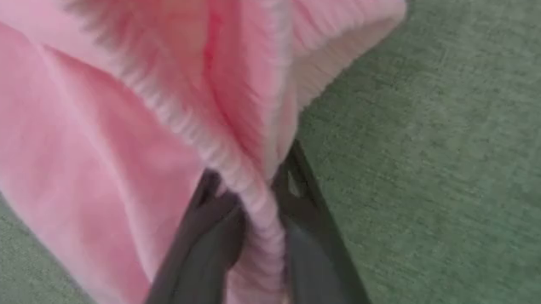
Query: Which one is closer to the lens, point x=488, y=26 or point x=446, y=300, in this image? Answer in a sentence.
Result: The nearer one is point x=488, y=26.
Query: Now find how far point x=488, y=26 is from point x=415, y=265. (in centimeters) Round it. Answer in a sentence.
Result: It comes to 7 centimetres.
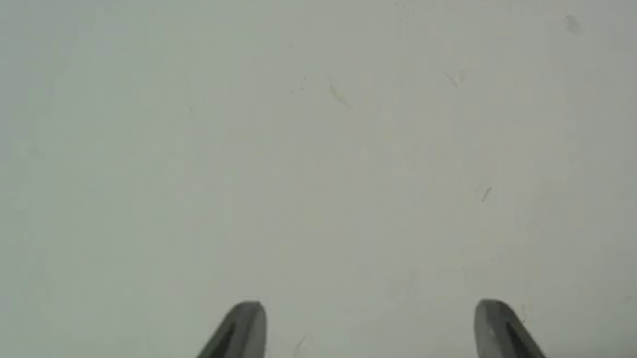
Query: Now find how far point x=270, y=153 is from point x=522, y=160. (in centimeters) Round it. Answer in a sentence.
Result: It comes to 22 centimetres.
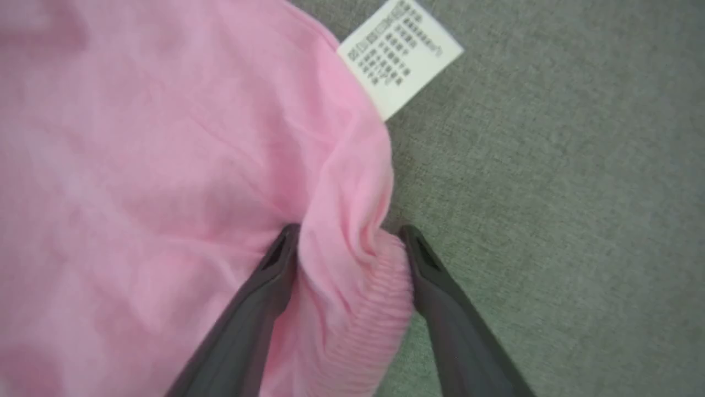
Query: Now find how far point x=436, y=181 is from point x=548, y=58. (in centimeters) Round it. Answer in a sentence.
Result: It comes to 7 centimetres.
